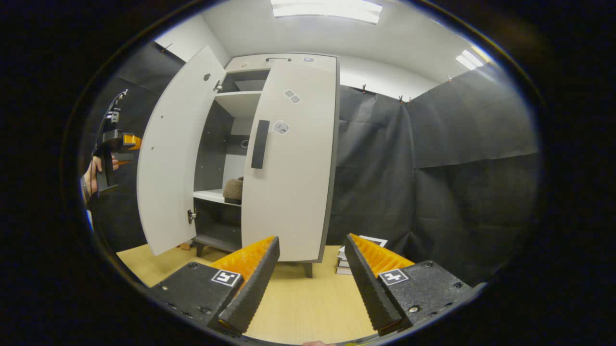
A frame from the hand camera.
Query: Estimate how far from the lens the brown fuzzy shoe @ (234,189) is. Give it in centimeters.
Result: 40.3 centimeters
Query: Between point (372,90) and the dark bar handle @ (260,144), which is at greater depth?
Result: point (372,90)
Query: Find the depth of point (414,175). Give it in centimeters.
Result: 98.8 centimeters
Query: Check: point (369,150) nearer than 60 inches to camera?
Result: yes
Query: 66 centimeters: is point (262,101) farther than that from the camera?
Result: no
